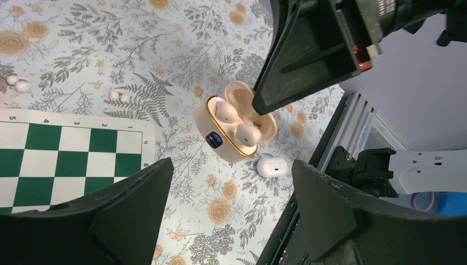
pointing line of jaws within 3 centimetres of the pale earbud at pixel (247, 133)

Yes

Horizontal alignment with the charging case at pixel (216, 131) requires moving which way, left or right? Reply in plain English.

I'd say left.

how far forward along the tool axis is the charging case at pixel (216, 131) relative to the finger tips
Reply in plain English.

That'd be 3.2 centimetres.

